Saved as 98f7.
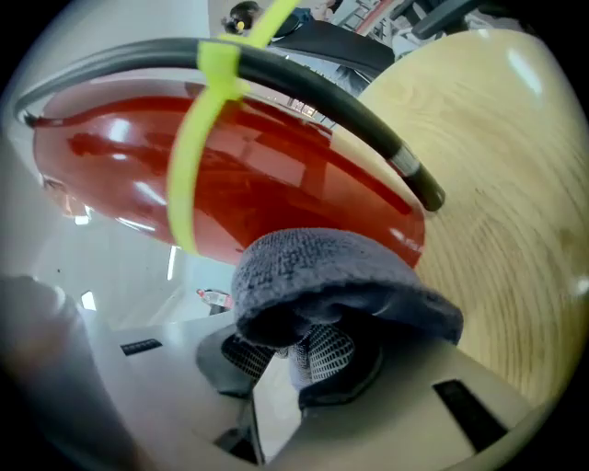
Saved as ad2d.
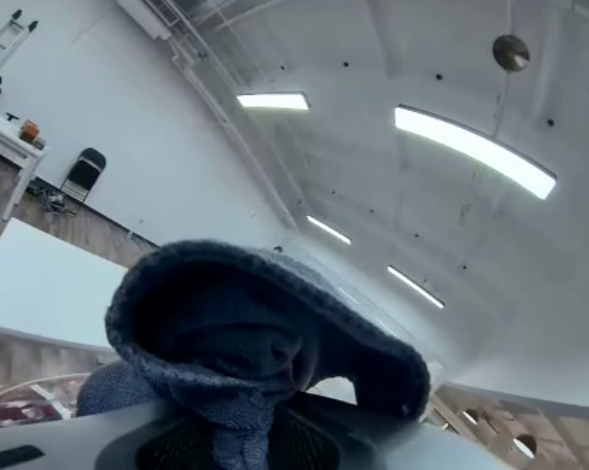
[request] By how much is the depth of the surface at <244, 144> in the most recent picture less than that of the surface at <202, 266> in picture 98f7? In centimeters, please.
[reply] 76
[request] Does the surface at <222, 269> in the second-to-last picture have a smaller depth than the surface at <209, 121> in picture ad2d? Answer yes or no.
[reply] no
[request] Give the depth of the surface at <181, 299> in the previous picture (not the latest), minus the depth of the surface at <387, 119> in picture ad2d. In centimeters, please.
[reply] 132
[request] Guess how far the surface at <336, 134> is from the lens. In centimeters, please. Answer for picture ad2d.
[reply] 374
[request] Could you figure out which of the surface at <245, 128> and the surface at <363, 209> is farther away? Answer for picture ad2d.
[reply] surface at <363, 209>
